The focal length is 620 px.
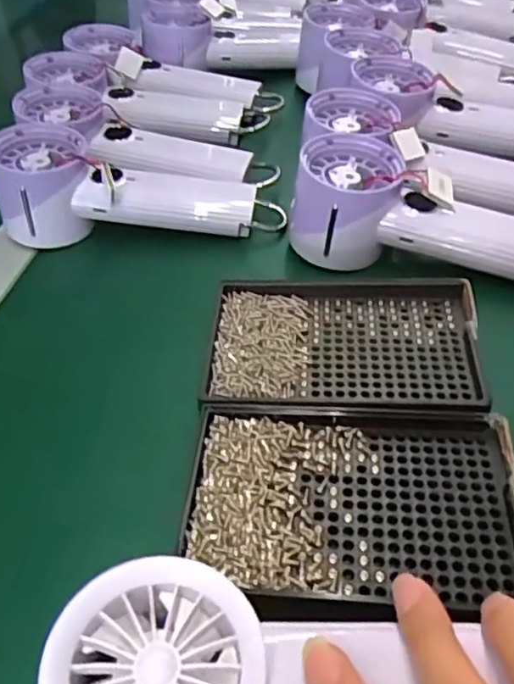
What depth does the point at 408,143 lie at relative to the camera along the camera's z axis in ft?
1.323

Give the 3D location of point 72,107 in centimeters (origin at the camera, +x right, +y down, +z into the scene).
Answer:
(-13.8, -17.6, 46.6)

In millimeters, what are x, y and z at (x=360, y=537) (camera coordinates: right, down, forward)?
(42, 80, 254)

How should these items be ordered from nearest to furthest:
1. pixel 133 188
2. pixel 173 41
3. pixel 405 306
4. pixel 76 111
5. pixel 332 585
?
pixel 332 585, pixel 405 306, pixel 133 188, pixel 76 111, pixel 173 41

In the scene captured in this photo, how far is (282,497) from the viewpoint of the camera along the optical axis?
267 millimetres

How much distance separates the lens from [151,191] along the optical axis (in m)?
0.412

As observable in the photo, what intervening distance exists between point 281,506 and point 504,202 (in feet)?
0.843

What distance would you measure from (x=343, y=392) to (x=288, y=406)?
0.034 meters

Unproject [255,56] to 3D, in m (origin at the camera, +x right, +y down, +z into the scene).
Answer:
(-0.001, -0.270, 0.585)

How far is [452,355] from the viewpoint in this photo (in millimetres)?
320

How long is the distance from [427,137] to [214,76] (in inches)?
7.99

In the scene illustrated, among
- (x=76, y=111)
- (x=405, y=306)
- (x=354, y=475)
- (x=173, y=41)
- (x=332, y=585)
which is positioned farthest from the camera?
(x=173, y=41)

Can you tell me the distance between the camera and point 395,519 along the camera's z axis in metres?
0.258

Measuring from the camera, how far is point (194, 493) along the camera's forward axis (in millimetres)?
268

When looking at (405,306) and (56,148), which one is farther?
(56,148)

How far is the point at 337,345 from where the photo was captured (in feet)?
1.089

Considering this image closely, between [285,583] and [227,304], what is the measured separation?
0.161 meters

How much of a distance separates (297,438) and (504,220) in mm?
197

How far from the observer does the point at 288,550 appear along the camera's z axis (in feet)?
0.817

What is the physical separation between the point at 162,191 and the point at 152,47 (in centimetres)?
21.6

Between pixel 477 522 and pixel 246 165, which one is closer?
pixel 477 522

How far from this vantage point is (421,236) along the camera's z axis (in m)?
0.367
